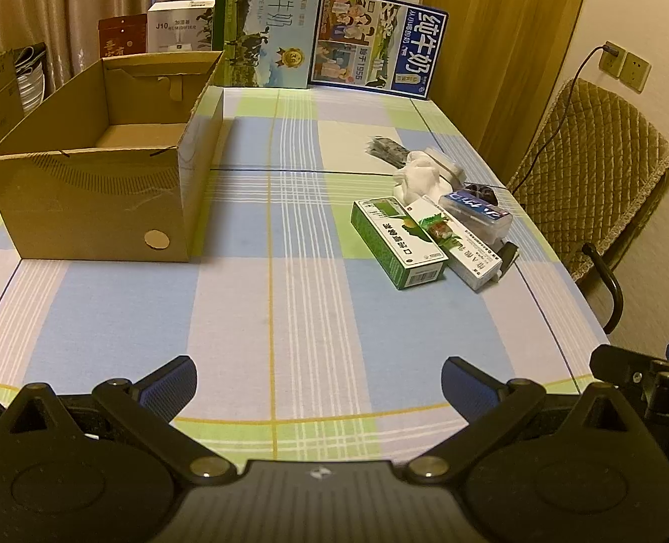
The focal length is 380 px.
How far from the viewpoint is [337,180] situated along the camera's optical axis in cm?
50.6

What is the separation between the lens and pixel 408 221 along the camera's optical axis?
0.408 m

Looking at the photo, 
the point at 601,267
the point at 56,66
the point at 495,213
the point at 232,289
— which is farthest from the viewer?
the point at 56,66

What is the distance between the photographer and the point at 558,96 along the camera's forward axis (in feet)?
2.758

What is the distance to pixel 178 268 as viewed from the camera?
0.347 metres

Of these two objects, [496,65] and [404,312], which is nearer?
[404,312]

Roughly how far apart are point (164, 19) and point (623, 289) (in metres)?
1.228

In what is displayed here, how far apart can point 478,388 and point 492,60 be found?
3.387 feet

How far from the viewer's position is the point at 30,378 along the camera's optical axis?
0.752ft

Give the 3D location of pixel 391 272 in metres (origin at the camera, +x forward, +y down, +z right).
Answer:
(0.377, 0.001, 0.058)

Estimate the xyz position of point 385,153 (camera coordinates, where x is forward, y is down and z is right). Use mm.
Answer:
(556, -182, 80)

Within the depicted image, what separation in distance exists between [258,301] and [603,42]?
1.107 meters

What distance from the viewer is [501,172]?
114.5 cm

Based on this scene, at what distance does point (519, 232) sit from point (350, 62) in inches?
20.55

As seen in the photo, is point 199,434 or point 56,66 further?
point 56,66

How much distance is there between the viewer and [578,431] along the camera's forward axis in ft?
0.202

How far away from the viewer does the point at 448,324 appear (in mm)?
353

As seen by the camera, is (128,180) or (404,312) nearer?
(128,180)

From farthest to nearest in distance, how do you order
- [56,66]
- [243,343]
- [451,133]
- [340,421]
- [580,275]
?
1. [56,66]
2. [580,275]
3. [451,133]
4. [243,343]
5. [340,421]

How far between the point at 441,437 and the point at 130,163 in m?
0.334

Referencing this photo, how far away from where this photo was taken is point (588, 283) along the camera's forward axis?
88.2 cm

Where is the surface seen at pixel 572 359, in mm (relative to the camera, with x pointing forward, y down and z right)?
(340, 96, 260)

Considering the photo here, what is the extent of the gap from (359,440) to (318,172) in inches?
14.51
